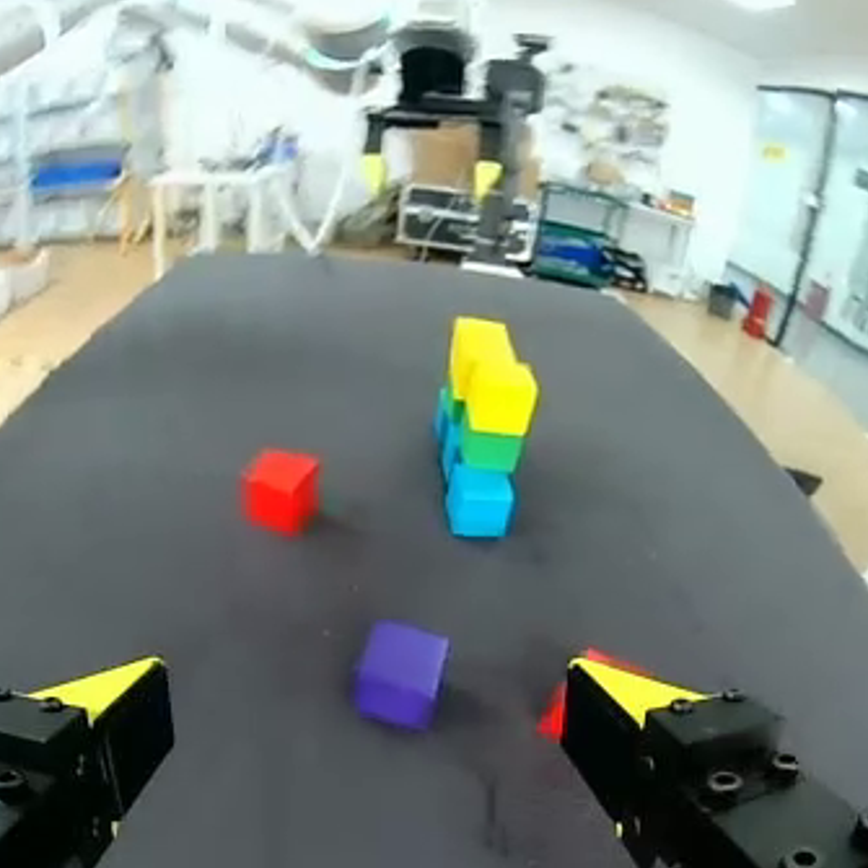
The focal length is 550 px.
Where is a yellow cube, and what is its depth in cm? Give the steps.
Pixel: (506, 384)
Opposite edges: (502, 361), (502, 434)
Size in pixels = 434 − 361 = 73 px
Physical size ≈ 3.8 cm
Distance = focal length × physical size / size in pixels = 550 × 3.8 / 73 = 28.6 cm
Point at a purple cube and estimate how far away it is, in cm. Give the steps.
Pixel: (402, 669)
Opposite edges: (362, 662), (438, 688)
Size in pixels = √((438 − 362)² + (688 − 662)²) = 80 px
Physical size ≈ 3.0 cm
Distance = focal length × physical size / size in pixels = 550 × 3.0 / 80 = 20.6 cm
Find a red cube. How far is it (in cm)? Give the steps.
Pixel: (281, 480)
Opposite edges: (276, 529), (281, 451)
Size in pixels = √((281 − 276)² + (529 − 451)²) = 78 px
Physical size ≈ 4.2 cm
Distance = focal length × physical size / size in pixels = 550 × 4.2 / 78 = 29.6 cm
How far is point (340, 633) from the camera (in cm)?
24.0
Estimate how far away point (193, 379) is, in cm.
42.0
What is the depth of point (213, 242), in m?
3.01
